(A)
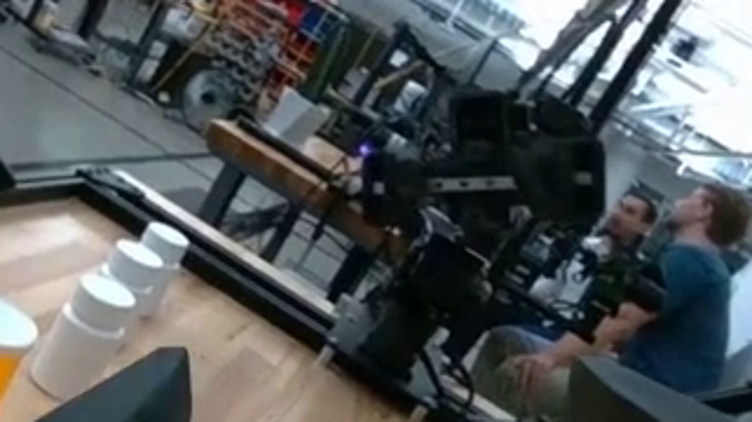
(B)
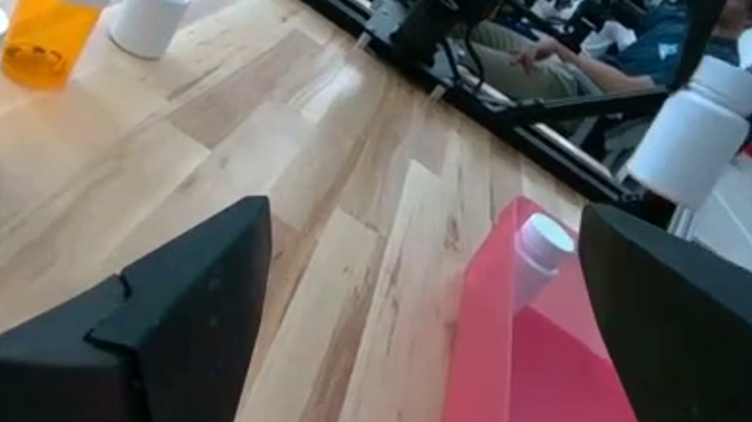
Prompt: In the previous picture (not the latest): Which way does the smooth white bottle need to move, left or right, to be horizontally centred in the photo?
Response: right

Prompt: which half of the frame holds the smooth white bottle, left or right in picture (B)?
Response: right

